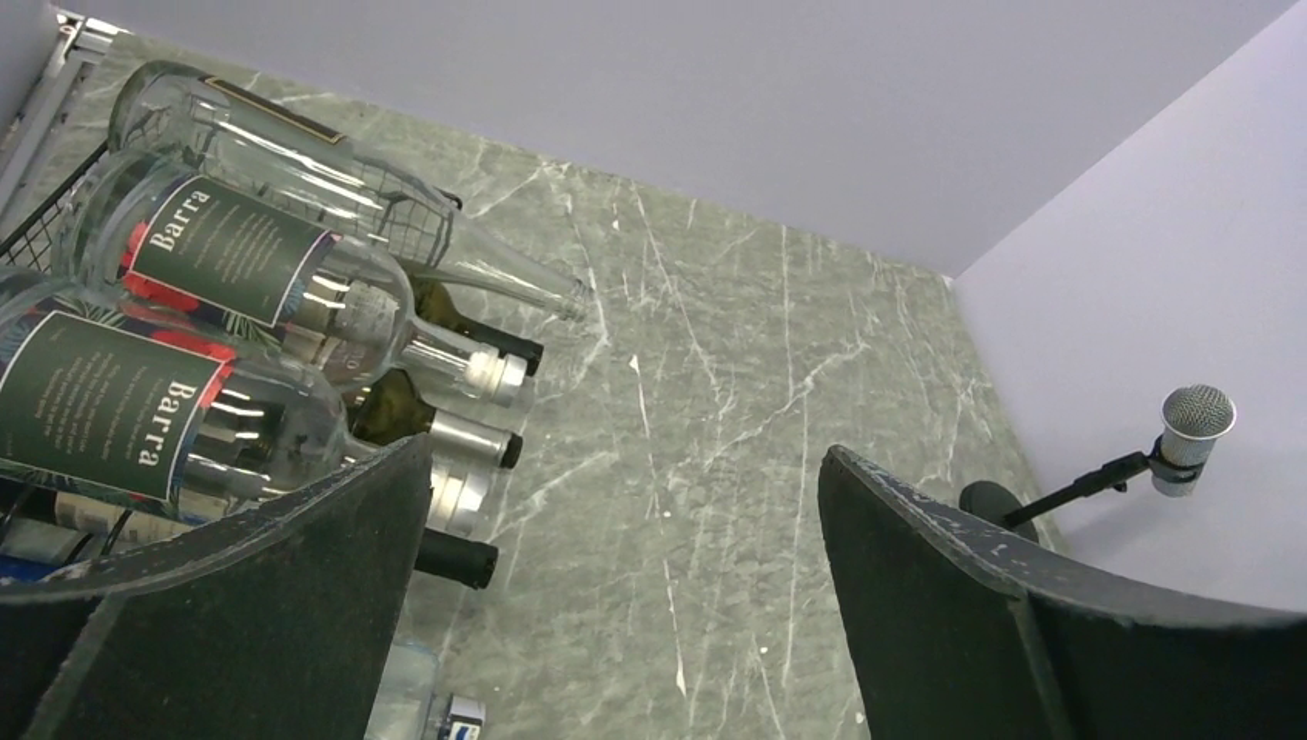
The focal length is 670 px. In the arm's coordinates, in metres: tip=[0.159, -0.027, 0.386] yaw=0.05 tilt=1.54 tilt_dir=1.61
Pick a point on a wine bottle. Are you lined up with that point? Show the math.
Wine bottle: at (387, 409)
Where the gripper would land if lowered vertically: (363, 722)
Offset right in the picture ≈ -0.042 m (as if seen from straight overhead; perspective puts the point's pixel right of the landing spot)
Offset up in the picture ≈ 0.186 m
Picture right, in the arm's axes = (cos(yaw), sin(yaw)) = (cos(0.05), sin(0.05)) = (0.999, 0.050)
Picture up, in the arm's axes = (-sin(yaw), cos(yaw)) = (-0.050, 0.999)
Move = offset right · picture right + offset up · picture up = -0.042 · (0.999, 0.050) + 0.186 · (-0.050, 0.999) = (-0.051, 0.184) m
Goal = tip + move = (0.159, -0.027) + (-0.051, 0.184) = (0.108, 0.157) m
Length of the move = √((-0.051)² + 0.184²) = 0.191 m
Lined up (within 0.02 m)? 0.191 ≥ 0.02, so no
